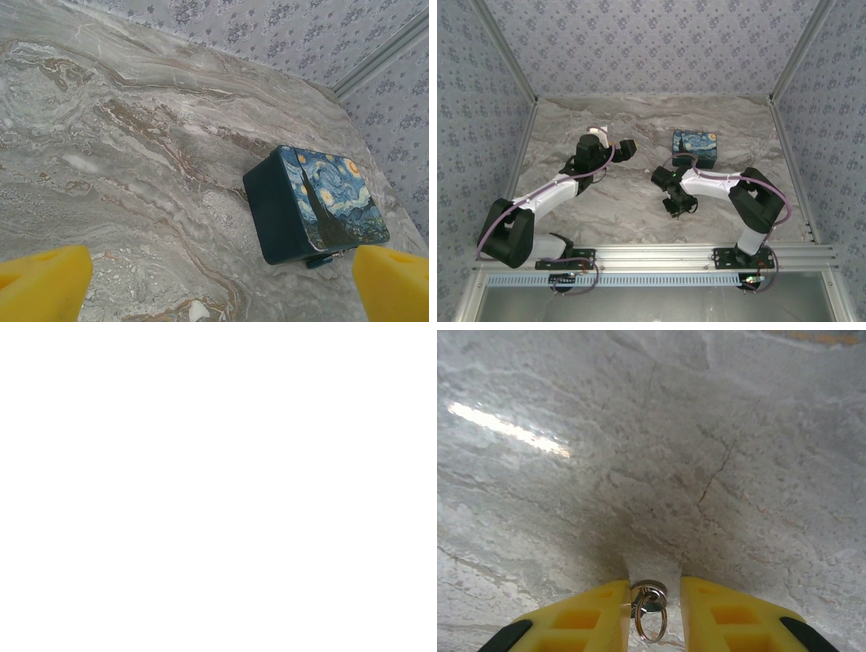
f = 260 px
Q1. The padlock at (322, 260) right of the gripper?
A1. yes

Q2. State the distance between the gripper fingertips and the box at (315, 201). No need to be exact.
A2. 24 centimeters

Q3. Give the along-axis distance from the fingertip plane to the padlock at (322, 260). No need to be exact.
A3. 18 centimeters

